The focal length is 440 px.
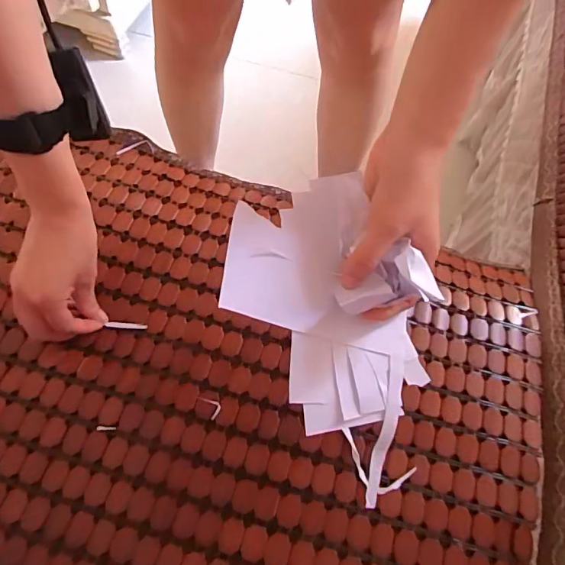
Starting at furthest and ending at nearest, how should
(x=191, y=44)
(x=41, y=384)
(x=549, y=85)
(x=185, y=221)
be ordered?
(x=549, y=85) → (x=191, y=44) → (x=185, y=221) → (x=41, y=384)

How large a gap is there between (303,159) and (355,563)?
876mm

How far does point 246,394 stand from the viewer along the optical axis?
1.255 ft

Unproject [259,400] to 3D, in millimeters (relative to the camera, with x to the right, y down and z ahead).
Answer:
(-19, 101, 380)

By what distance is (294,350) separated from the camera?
0.29 meters

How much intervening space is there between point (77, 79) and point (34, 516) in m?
0.33

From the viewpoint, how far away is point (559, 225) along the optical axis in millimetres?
506

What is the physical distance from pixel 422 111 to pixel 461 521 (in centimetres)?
30.2

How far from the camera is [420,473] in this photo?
1.178ft

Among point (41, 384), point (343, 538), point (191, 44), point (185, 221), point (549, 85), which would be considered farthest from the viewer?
point (549, 85)

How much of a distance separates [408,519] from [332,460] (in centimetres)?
7.1

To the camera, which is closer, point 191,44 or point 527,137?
point 191,44

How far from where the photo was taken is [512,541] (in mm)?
342

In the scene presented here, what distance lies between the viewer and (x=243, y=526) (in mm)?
336

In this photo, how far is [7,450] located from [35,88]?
27.6 cm

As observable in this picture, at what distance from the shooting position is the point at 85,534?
1.084ft

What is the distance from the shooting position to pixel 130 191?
0.46 m

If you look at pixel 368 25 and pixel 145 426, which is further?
pixel 368 25

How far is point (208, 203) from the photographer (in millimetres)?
471

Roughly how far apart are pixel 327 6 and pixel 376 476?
0.49 meters

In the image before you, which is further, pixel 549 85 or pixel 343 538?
pixel 549 85

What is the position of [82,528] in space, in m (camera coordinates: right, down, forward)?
(-0.151, 0.185, 0.332)

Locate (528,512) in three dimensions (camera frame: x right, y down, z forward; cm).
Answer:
(19.5, 18.2, 35.1)
